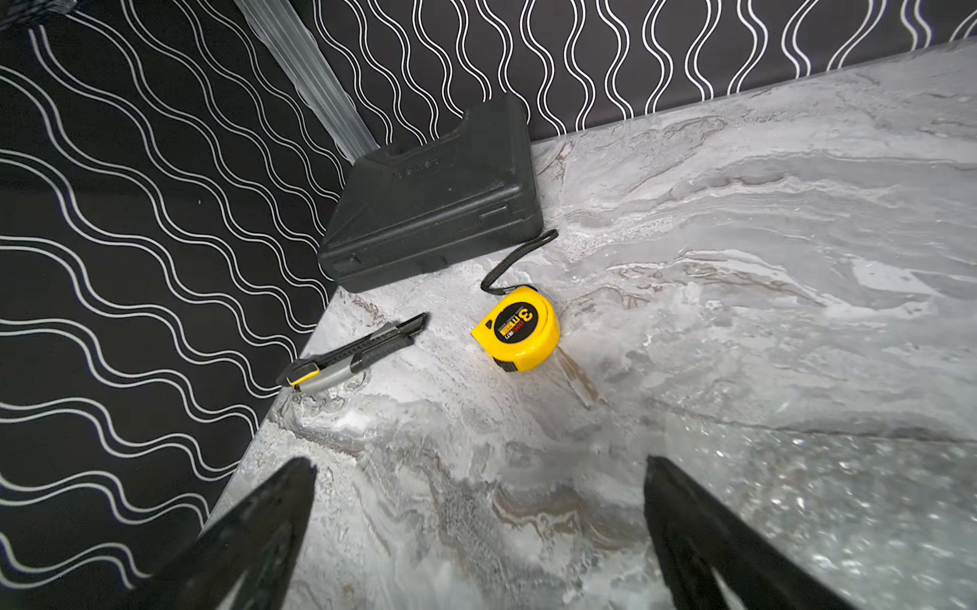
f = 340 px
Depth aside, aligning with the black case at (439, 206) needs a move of 4.0 centimetres to the left and 0.9 centimetres up.
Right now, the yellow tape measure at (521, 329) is 15.8 centimetres from the gripper tips.
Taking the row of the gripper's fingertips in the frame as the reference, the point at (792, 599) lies below it.
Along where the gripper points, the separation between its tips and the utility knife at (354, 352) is 20.8 centimetres.
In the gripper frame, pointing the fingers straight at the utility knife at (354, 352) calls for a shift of 12.3 centimetres to the left and 11.0 centimetres down.
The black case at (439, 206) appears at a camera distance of 32.5 centimetres.
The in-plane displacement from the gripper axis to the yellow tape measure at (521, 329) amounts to 2.9 centimetres to the right and 4.7 centimetres down.
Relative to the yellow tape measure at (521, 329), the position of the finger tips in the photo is lower.
